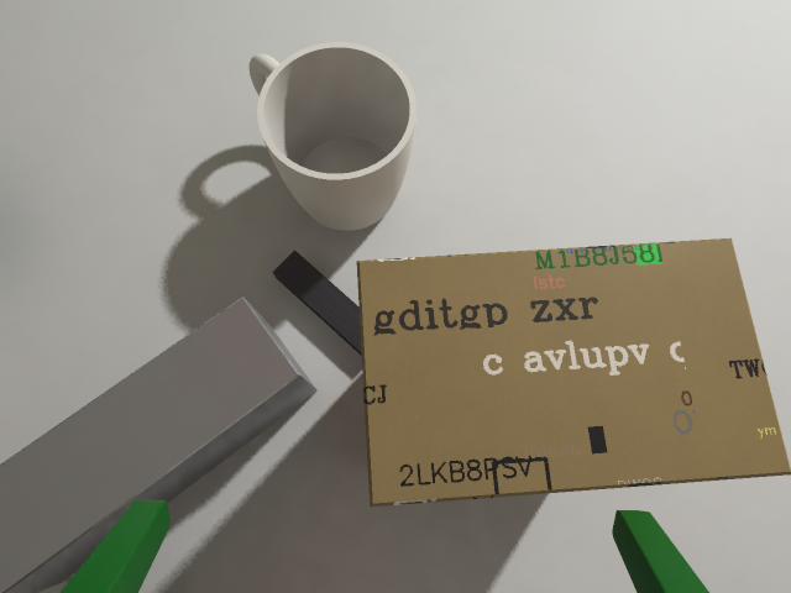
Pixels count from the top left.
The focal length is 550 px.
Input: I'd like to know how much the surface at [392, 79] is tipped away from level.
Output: 88°
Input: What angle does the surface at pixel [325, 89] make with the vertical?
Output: 4°
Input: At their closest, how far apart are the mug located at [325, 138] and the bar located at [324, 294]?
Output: 23 millimeters
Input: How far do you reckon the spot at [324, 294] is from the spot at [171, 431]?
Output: 111 millimeters
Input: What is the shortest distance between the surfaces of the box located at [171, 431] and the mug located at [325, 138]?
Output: 63 millimeters
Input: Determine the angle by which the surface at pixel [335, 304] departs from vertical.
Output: 90°
